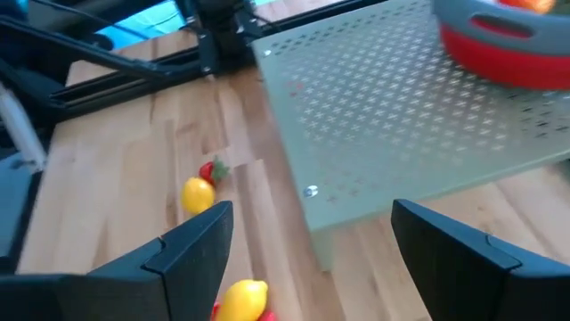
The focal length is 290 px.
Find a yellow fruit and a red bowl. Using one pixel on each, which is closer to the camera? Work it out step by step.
Yellow fruit: at (244, 301), depth ≈ 28.9 cm
Red bowl: at (515, 68), depth ≈ 20.6 cm
Depths: 20.6 < 28.9
Closer: red bowl
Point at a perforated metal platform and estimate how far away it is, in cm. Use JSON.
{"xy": [401, 128], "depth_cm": 23.1}
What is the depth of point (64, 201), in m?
0.437
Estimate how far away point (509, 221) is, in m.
0.322
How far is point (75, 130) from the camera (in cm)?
52.0
